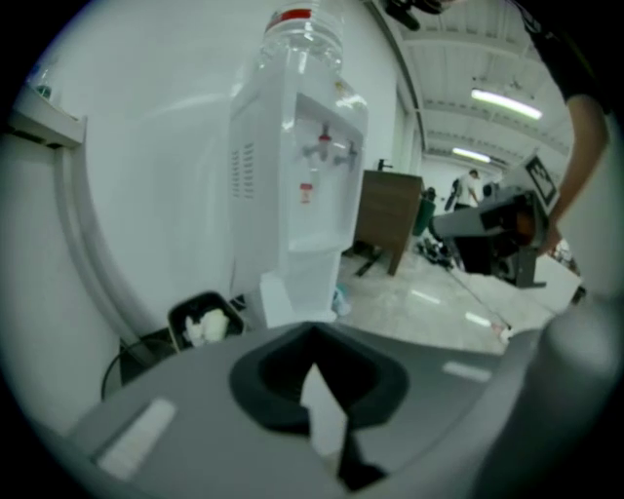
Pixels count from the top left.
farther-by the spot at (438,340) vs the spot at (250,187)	10.0 inches.
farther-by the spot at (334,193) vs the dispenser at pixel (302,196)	3.1 inches.
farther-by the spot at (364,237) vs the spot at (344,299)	16.0 inches.
